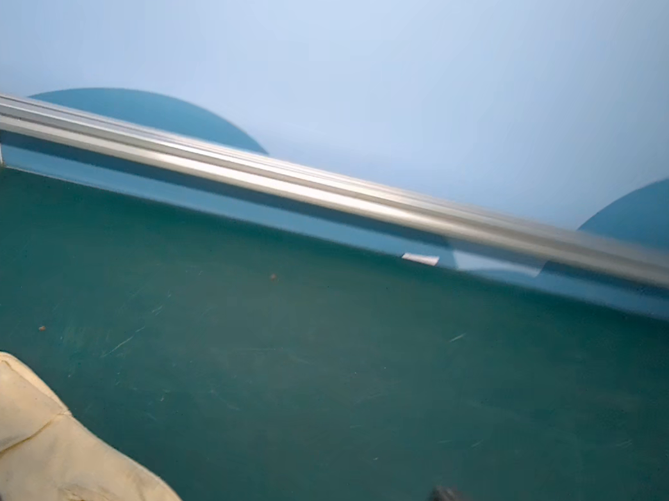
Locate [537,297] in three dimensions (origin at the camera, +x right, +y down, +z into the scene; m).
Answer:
(0.232, 0.053, 0.606)

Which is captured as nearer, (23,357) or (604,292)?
(23,357)

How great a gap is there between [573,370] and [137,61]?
54.4 cm

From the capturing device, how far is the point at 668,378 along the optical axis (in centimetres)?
56.3

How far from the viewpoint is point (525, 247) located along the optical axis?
1.714ft

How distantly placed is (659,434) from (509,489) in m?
0.19

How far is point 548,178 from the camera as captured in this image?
0.55 metres

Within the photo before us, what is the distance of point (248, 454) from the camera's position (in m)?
0.31

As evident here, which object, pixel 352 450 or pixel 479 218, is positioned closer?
pixel 352 450

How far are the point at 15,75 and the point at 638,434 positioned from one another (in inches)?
28.12

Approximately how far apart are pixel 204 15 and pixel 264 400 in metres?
0.35

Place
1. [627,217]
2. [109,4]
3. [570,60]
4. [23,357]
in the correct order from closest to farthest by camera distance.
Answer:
[23,357], [109,4], [570,60], [627,217]

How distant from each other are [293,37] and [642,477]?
474 mm

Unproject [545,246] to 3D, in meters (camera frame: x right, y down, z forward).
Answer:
(0.208, -0.004, 0.528)

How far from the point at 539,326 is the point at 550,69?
256mm

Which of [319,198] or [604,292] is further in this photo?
[604,292]

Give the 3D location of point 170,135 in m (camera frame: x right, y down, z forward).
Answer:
(-0.182, -0.119, 0.447)

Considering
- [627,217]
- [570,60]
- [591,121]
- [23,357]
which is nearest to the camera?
[23,357]

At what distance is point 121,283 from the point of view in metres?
0.38

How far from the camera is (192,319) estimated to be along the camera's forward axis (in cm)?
37.7

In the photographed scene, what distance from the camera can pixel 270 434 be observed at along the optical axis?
329 millimetres

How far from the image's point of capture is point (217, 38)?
425 millimetres

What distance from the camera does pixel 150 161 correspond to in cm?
42.8
